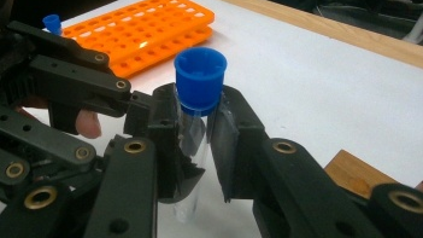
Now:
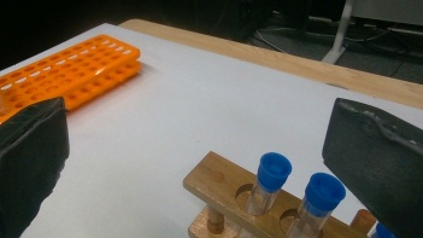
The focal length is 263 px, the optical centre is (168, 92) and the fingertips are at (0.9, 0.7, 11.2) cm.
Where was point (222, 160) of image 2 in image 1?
[362, 164]
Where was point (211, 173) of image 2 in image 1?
[350, 179]
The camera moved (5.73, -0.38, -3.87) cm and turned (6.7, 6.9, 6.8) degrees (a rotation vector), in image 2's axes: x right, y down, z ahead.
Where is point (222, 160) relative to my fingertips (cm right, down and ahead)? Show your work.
In image 1: (362, 164)
Lens distortion: small
Without the rotation = (362, 164) rotated by (-6.7, -6.9, -6.8) degrees = (331, 170)
Parallax in x = 331 - 222 = 109 px
Pixels from centre = 331 - 168 = 163 px
Depth = (focal length * move right - pixels from centre * move ahead) / parallax = (263 * 5.73 - 163 * (-3.87)) / 109 = (1506.99 - (-630.81)) / 109 = 2137.8 / 109 = 19.6 cm
Right of the camera = (x - centre x) * depth / focal length = (222 - 168) * 19.6 / 263 = 4.0 cm
Down from the camera = (y - centre y) * depth / focal length = (160 - 92) * 19.6 / 263 = 5.1 cm
From the fingertips = (right, down, depth) - fingertips = (4.0, 5.1, 19.6) - (0.9, 0.7, 11.2) = (3.1, 4.4, 8.4) cm
Would closing now pinch that exact spot? no
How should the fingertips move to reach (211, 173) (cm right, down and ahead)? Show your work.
In image 1: (350, 179)
Lens distortion: small
Without the rotation = (350, 179) rotated by (-6.7, -6.9, -6.8) degrees = (323, 186)
Parallax in x = 323 - 211 = 112 px
Pixels from centre = 323 - 168 = 155 px
Depth = (focal length * move right - pixels from centre * move ahead) / parallax = (263 * 5.73 - 155 * (-3.87)) / 112 = (1506.99 - (-599.85)) / 112 = 2106.84 / 112 = 18.8 cm
Right of the camera = (x - centre x) * depth / focal length = (211 - 168) * 18.8 / 263 = 3.1 cm
Down from the camera = (y - centre y) * depth / focal length = (173 - 92) * 18.8 / 263 = 5.8 cm
From the fingertips = (right, down, depth) - fingertips = (3.1, 5.8, 18.8) - (0.9, 0.7, 11.2) = (2.2, 5.1, 7.6) cm
Would closing now pinch that exact spot? no
